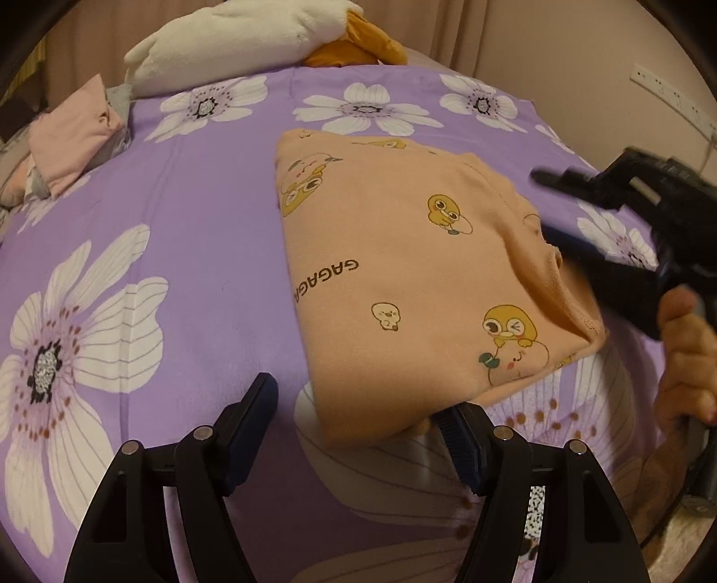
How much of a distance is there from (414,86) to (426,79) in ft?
0.129

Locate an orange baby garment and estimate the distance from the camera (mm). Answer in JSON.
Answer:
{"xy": [403, 278], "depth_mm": 116}

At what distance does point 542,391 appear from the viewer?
11.4cm

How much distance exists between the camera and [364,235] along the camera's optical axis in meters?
0.124

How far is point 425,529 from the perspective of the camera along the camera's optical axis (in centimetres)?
8.0

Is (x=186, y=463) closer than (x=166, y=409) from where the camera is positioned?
Yes

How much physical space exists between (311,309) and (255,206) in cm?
11.8

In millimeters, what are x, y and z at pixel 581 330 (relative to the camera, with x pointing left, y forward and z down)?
(-130, 121, 14)

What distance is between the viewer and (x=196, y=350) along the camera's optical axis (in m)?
0.115

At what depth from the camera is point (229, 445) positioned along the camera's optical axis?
66 mm

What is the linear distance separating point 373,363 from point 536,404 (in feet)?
0.298

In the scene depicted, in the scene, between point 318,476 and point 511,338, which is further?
point 511,338

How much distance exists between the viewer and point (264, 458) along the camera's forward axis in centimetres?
9.2

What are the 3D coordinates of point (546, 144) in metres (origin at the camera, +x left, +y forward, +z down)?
(-0.409, 0.415, -0.352)

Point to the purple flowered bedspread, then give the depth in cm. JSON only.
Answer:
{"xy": [187, 233], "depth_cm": 16.3}

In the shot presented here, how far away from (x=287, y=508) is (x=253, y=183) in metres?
0.228

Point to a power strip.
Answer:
[675, 98]

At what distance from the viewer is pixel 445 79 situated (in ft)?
1.372

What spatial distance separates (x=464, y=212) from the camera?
5.55 inches

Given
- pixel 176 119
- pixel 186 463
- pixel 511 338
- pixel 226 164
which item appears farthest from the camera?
pixel 176 119
